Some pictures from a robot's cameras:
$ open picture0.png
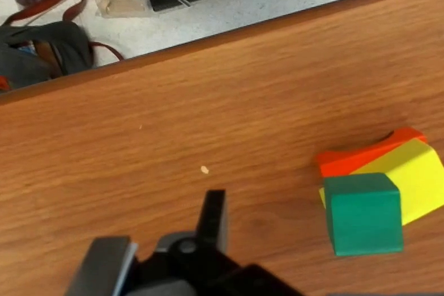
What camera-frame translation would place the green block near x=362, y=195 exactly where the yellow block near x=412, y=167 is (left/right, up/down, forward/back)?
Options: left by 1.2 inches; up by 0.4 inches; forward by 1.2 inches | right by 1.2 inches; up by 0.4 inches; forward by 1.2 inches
right by 1.2 inches; up by 0.4 inches; forward by 1.2 inches
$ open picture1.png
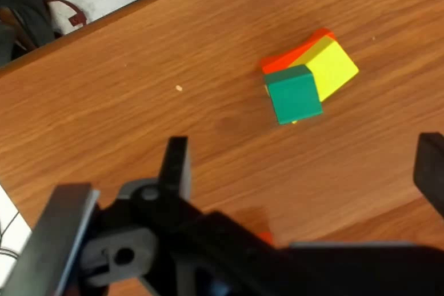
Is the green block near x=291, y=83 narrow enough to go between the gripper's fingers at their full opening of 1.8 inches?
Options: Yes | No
Yes
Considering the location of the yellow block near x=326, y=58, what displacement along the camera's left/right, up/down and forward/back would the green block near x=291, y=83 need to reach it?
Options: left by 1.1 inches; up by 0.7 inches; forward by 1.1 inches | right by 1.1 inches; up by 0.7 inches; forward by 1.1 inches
right by 1.1 inches; up by 0.7 inches; forward by 1.1 inches
